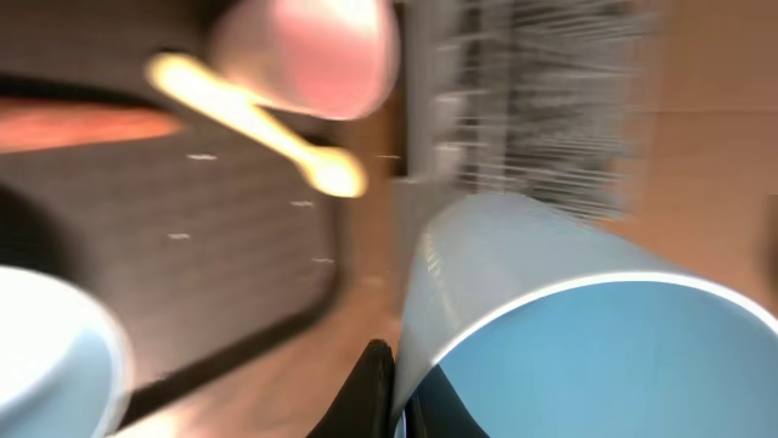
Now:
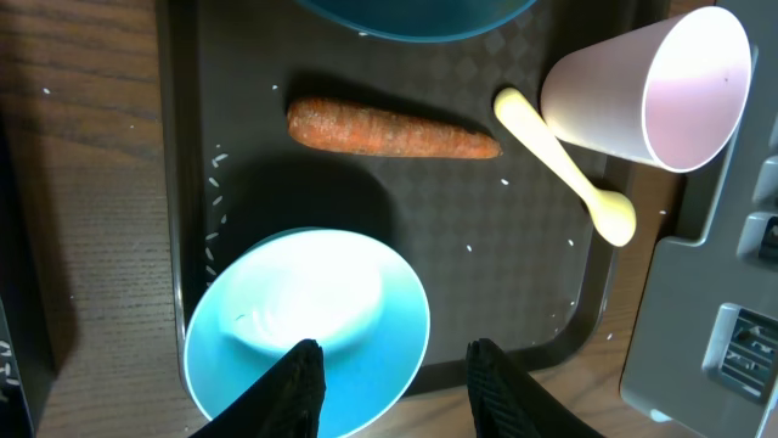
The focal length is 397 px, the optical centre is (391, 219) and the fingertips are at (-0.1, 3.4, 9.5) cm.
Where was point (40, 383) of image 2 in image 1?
out of view
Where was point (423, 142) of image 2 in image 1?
[47, 129]
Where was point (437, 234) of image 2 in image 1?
[127, 231]
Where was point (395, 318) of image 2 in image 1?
[88, 365]
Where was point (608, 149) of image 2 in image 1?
[292, 107]
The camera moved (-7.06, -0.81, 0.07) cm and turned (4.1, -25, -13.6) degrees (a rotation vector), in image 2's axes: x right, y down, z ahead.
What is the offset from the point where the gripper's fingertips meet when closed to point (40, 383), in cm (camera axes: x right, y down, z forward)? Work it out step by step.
Same point in image 1: out of view, so can't triangulate
Depth ~ 18.0 cm
Right of the camera ~ -16.2 cm
Down from the camera ~ 7.6 cm
Offset = (right, down, depth) - fingertips = (-16.2, 7.6, 18.0) - (-0.1, 3.4, 9.5) = (-16.1, 4.2, 8.5) cm
Between the fingers? no
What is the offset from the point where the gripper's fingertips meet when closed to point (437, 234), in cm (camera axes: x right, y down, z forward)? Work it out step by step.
Same point in image 1: (127, 231)
Lens distortion: small
With the camera's turn undone = (127, 231) rotated by (-4.1, 25, 13.6) degrees = (330, 222)
Parallax in x = 330 - 437 = -107 px
Pixels from centre = 330 - 391 = -61 px
Depth = (focal length * move right - pixels from centre * move ahead) / parallax = (397 * (-7.06) - (-61) * 0.07) / (-107) = (-2802.82 - (-4.27)) / (-107) = -2798.55 / (-107) = 26.2 cm
Right of the camera = (x - centre x) * depth / focal length = (437 - 391) * 26.2 / 397 = 3.0 cm
Down from the camera = (y - centre y) * depth / focal length = (234 - 219) * 26.2 / 397 = 1.0 cm
Offset = (right, down, depth) - fingertips = (3.0, 1.0, 26.2) - (-0.1, 3.4, 9.5) = (3.1, -2.4, 16.7) cm
Between the fingers? no
